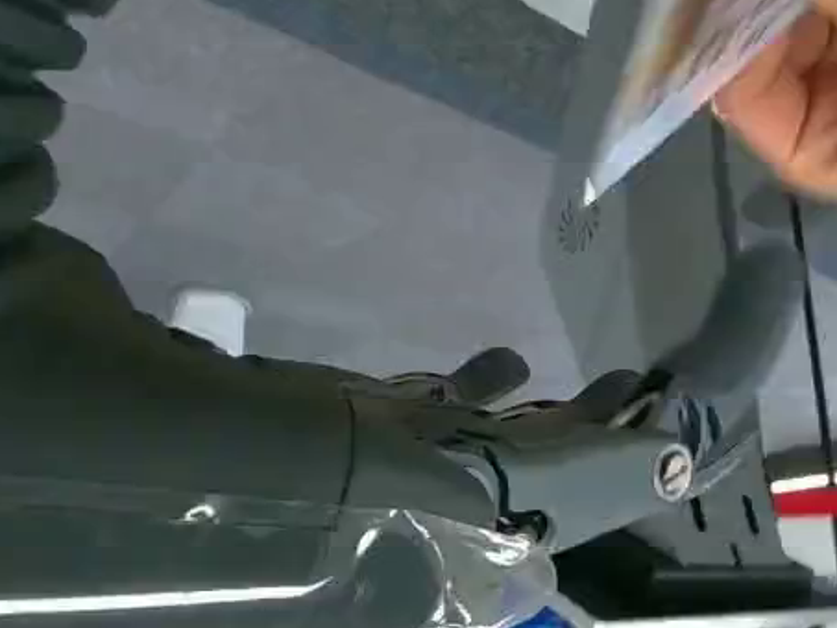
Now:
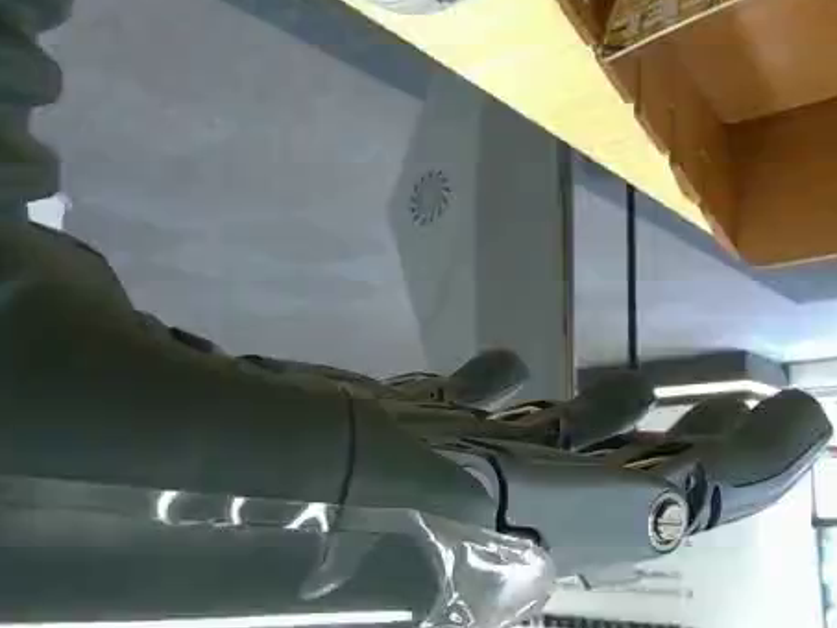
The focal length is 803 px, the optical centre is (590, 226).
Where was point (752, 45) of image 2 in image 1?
out of view
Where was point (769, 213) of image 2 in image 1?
out of view
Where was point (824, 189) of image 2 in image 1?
out of view
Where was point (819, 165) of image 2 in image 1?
out of view
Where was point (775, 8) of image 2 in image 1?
out of view
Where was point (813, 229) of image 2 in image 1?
out of view
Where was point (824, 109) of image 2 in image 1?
out of view
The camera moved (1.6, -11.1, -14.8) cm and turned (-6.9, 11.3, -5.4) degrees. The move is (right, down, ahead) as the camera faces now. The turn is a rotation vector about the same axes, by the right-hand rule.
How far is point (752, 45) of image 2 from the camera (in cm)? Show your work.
In image 1: out of view, so can't triangulate
Depth by eye ≈ 29.5 cm
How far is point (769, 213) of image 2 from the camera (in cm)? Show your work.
In image 1: out of view, so can't triangulate
Depth by eye ≈ 31.1 cm
